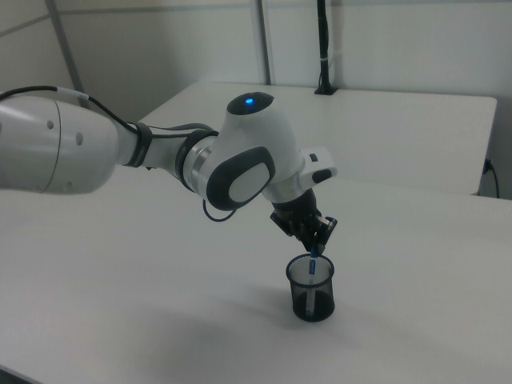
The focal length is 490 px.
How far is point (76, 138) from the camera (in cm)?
53.2
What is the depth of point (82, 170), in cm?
54.4
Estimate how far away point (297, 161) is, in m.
0.76
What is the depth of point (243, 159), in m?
0.69
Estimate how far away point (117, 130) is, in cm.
59.4
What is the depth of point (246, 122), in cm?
68.2
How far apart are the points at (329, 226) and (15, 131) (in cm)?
51.7
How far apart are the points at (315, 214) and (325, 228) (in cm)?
3.0
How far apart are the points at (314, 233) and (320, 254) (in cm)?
6.2
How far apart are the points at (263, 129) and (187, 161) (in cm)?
12.5
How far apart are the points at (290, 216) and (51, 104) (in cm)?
42.3
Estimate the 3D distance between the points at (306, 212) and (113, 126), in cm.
36.8
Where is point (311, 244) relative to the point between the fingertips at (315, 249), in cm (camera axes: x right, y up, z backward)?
-0.7, 0.9, -0.5
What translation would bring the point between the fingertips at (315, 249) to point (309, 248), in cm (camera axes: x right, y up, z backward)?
-1.2, 0.1, 0.0
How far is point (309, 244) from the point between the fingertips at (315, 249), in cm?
1.6
